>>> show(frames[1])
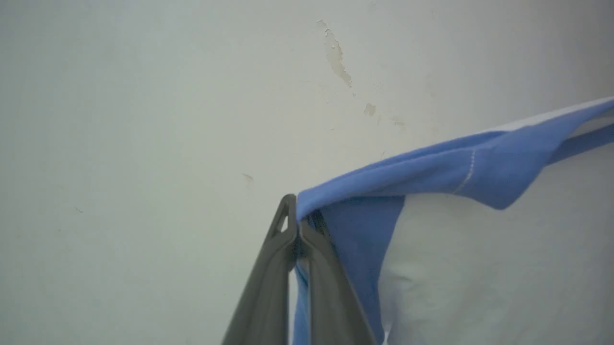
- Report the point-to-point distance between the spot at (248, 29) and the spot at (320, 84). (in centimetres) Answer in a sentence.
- The straight-line distance between the spot at (248, 29) and the spot at (320, 84) is 13.5 cm.
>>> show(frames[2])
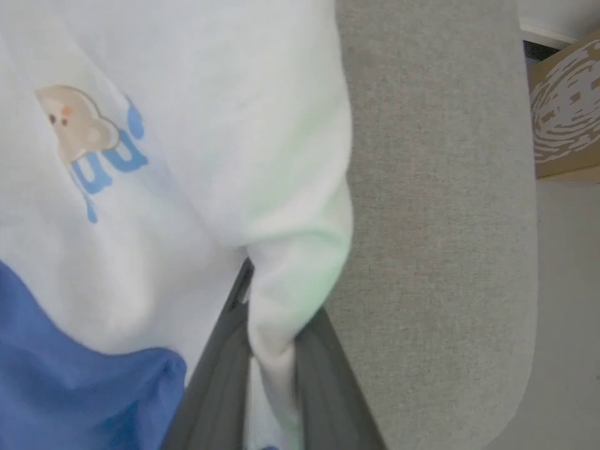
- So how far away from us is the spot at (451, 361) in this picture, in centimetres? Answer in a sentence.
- By my estimate, the spot at (451, 361) is 17.4 cm from the camera.
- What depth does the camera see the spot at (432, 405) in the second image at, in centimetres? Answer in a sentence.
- The spot at (432, 405) in the second image has a depth from the camera of 16.8 cm.
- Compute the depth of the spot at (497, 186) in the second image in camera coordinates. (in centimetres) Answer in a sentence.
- The distance from the camera to the spot at (497, 186) in the second image is 19.9 cm.
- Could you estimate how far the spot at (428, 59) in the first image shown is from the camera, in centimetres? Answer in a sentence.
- The z-distance from the camera to the spot at (428, 59) in the first image shown is 39.2 cm.
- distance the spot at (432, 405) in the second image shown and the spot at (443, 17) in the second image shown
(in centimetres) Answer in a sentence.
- The spot at (432, 405) in the second image shown and the spot at (443, 17) in the second image shown are 23.1 cm apart.
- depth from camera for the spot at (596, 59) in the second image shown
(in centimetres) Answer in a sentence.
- The range from the camera to the spot at (596, 59) in the second image shown is 55.2 cm.
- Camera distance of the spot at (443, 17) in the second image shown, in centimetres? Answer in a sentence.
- The distance from the camera to the spot at (443, 17) in the second image shown is 19.9 cm.
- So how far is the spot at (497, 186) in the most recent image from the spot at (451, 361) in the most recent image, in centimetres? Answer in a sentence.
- A string stretched from the spot at (497, 186) in the most recent image to the spot at (451, 361) in the most recent image would measure 10.9 cm.
